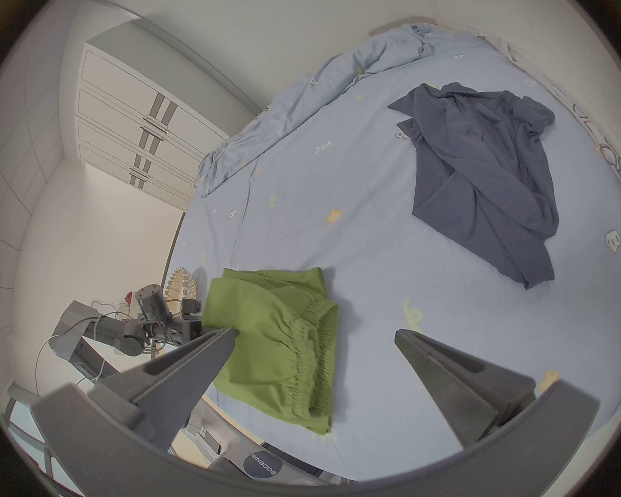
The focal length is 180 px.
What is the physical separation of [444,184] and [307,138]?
437 mm

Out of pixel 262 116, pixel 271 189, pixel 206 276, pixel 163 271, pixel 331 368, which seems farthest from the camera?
pixel 163 271

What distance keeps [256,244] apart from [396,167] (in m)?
0.378

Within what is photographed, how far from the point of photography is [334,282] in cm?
29.2

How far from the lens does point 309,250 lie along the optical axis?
34.7cm

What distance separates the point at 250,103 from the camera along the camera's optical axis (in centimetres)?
128.3

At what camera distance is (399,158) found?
29.2 cm

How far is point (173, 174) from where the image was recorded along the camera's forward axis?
4.819 feet

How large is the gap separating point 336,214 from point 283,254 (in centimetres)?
14.6

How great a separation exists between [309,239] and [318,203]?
8.2 cm

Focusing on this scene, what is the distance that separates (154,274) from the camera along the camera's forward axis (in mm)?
2409

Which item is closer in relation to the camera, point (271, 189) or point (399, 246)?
point (399, 246)

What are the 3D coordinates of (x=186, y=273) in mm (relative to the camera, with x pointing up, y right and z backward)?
(-94, -457, -568)

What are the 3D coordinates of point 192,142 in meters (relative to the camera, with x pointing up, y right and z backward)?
(0.872, -0.974, -1.152)

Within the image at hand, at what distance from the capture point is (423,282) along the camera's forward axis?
211 mm

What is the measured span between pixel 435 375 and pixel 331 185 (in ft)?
1.225

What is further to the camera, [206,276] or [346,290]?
[206,276]

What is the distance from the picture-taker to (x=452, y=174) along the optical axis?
0.704ft

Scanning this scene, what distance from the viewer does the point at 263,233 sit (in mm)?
460

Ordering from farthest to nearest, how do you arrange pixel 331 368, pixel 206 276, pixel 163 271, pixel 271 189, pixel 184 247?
pixel 163 271, pixel 184 247, pixel 206 276, pixel 271 189, pixel 331 368

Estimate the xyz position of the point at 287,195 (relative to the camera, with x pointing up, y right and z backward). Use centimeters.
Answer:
(14.2, -6.1, -45.6)

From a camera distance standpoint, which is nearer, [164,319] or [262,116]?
[164,319]

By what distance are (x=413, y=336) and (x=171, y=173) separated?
7.201 feet
